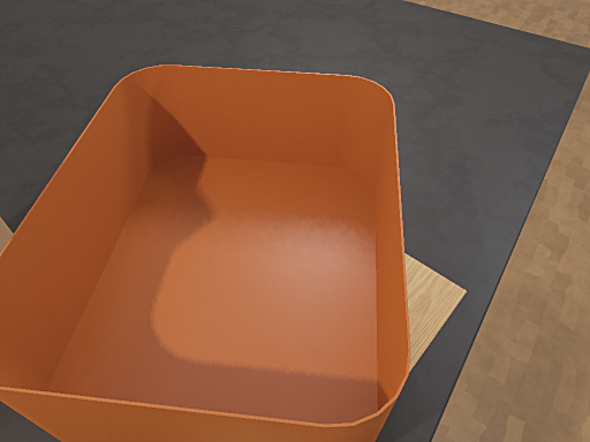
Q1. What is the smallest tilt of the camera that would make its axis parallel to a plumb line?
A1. 41°

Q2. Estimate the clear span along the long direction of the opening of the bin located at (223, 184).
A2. 336 mm

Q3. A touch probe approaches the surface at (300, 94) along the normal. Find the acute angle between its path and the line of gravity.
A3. 90°

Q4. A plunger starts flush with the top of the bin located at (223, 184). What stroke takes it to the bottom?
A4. 123 mm

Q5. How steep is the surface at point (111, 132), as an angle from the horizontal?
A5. 90°

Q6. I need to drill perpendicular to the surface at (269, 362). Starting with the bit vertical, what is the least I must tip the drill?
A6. 0°

